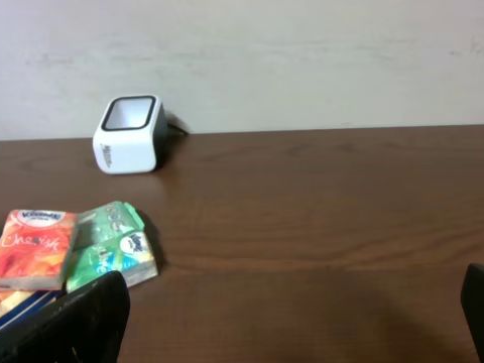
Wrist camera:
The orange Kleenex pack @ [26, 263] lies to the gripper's left.
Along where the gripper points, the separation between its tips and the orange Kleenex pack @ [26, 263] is 13.5 cm.
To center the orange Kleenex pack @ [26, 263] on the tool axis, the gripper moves 21.2 cm left and 9.8 cm down.
